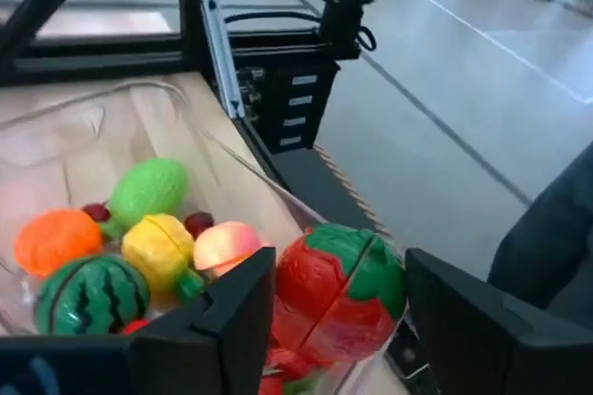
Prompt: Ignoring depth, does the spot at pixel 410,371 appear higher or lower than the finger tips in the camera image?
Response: In the camera image, the spot at pixel 410,371 appears lower than the finger tips.

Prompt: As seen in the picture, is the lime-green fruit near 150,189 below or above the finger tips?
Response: The lime-green fruit near 150,189 appears above the finger tips in the picture.

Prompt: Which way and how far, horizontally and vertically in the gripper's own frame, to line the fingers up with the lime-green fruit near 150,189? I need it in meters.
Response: Shift 0.136 m left and 0.032 m down.

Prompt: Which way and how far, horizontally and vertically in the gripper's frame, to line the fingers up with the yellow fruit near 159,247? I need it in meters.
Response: It's 0.115 m left and 0.061 m down.

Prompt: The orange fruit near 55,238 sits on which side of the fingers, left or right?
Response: The answer is left.

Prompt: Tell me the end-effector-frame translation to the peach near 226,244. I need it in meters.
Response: Shift 0.069 m left, 0.060 m down and 0.131 m forward.

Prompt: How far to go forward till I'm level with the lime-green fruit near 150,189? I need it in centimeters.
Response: Still 17.1 cm.

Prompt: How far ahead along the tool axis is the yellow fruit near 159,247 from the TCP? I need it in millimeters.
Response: 127 mm from the fingertips.

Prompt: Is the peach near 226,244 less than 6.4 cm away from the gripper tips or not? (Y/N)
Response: N

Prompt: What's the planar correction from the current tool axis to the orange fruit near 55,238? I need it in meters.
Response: Shift 0.184 m left and 0.051 m down.

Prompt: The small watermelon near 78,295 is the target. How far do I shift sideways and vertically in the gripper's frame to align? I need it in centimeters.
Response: Shift 14.1 cm left and 6.4 cm down.

